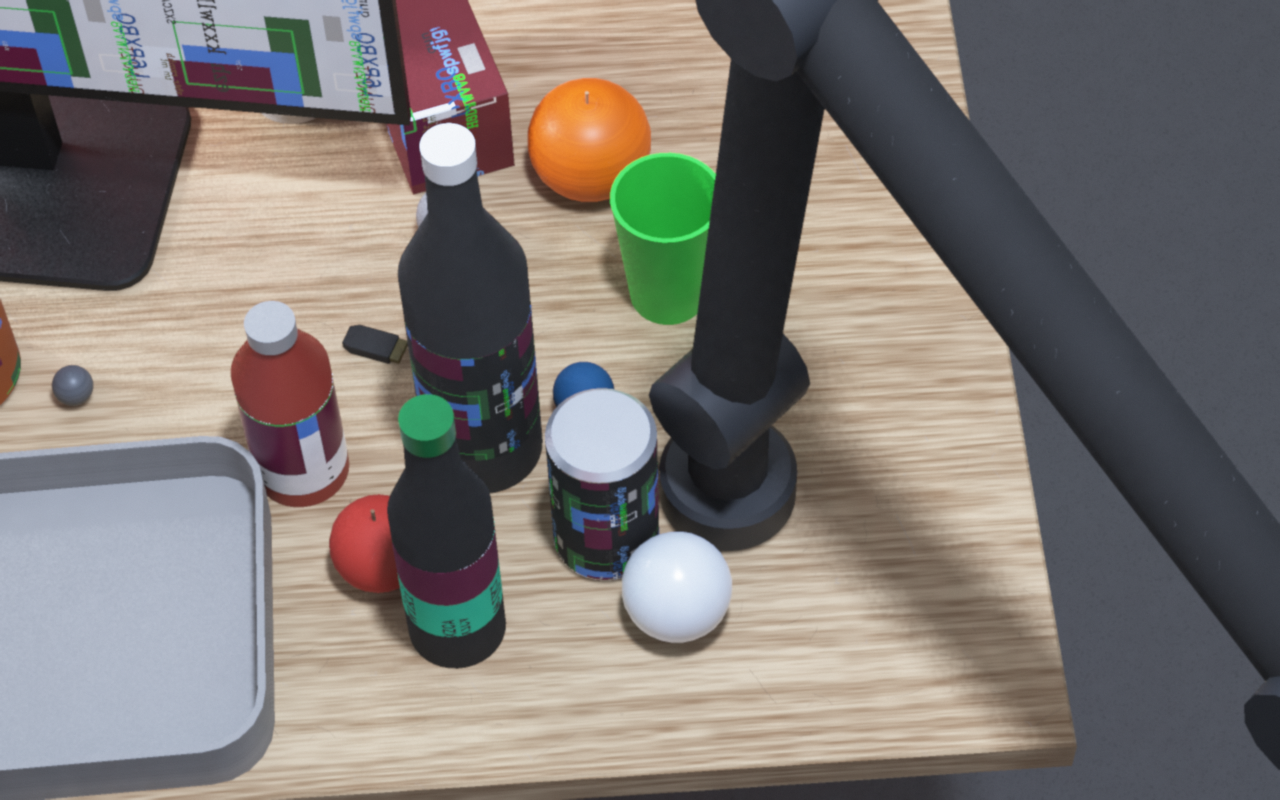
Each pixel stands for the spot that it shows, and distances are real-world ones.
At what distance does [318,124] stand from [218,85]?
15.3cm

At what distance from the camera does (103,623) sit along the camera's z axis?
65.20 inches

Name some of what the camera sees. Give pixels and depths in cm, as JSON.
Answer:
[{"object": "plug", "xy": [374, 344], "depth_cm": 176.2}]

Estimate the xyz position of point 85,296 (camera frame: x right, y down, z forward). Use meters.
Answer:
(-0.369, -0.069, 1.799)

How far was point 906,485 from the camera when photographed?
5.594 ft

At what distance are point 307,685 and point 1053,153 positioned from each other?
1.636 metres

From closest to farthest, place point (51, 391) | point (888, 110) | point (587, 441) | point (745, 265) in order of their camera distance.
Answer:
1. point (888, 110)
2. point (745, 265)
3. point (587, 441)
4. point (51, 391)

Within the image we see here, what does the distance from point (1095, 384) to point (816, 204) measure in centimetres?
60.0

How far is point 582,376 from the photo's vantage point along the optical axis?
1707 mm

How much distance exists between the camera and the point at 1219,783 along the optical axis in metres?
2.618

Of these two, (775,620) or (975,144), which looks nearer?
(975,144)

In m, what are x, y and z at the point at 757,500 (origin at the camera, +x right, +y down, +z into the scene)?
(0.072, 0.062, 1.660)

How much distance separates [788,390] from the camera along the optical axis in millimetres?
1591

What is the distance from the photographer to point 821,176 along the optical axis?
1.844 m

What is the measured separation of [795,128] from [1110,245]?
5.594 ft

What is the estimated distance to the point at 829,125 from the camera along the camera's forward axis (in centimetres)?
186.9

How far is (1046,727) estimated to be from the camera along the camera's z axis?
160.9 centimetres

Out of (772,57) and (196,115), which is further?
(196,115)
